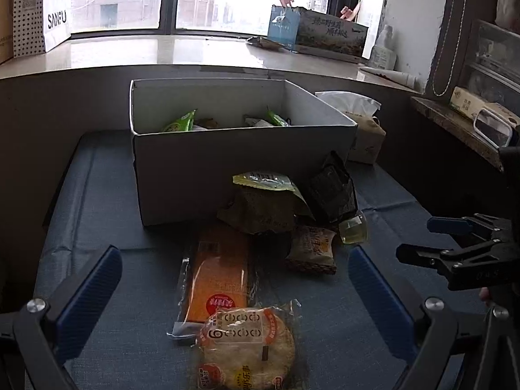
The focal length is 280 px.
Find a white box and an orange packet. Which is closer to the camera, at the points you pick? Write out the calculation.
White box: pixel (183, 170), depth ≈ 29.0 cm
Orange packet: pixel (220, 271), depth ≈ 25.8 cm
Compare the depths: 25.8 < 29.0
Closer to the camera: orange packet
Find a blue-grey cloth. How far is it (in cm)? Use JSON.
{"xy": [130, 372], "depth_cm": 16.6}
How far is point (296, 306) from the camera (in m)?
0.218
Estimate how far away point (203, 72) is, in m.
0.509
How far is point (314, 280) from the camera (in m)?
0.274
